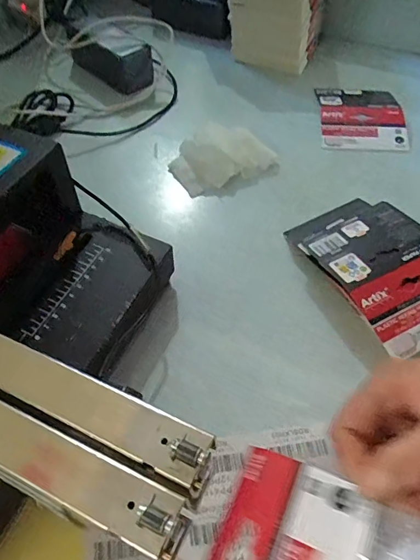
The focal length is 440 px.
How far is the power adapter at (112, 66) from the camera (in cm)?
58.9
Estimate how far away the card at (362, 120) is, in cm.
54.8
